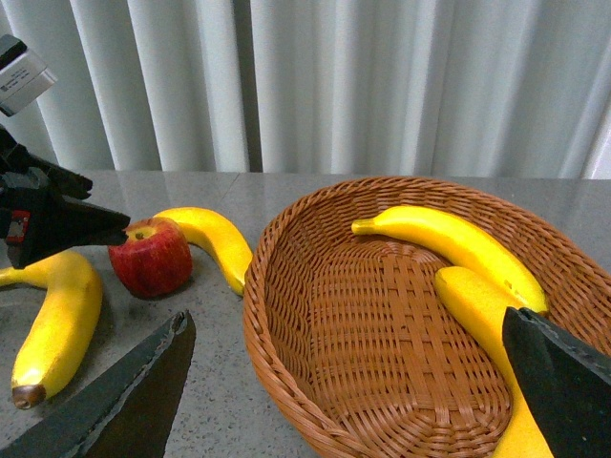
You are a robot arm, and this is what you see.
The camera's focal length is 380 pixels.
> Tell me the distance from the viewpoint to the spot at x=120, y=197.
About 54.6 centimetres from the camera.
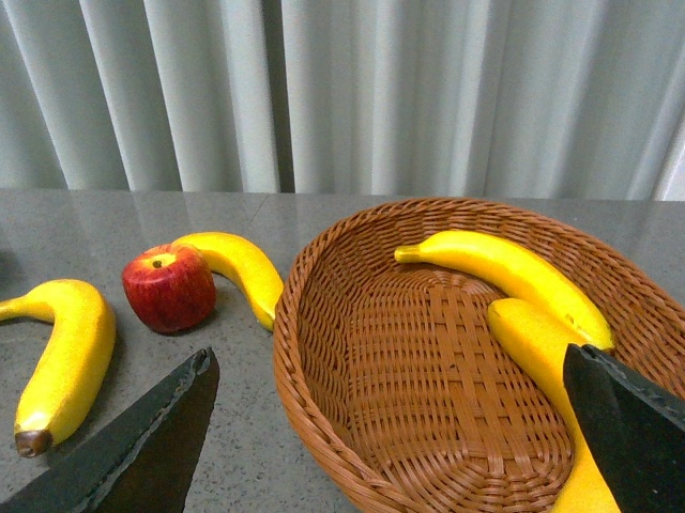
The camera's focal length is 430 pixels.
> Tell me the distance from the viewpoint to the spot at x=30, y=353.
About 32.8 centimetres from the camera.
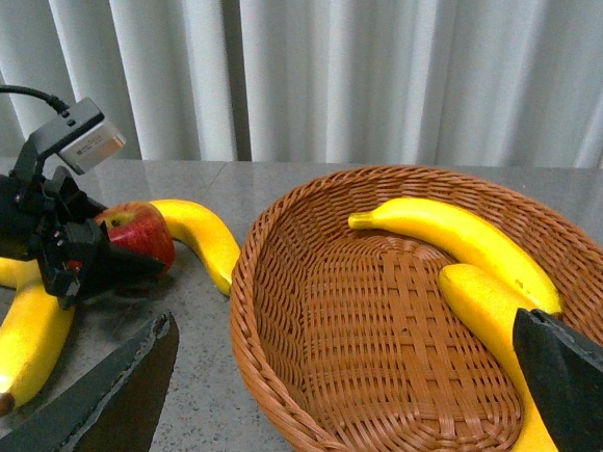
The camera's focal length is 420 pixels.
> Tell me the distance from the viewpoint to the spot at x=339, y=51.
About 55.1 centimetres from the camera.
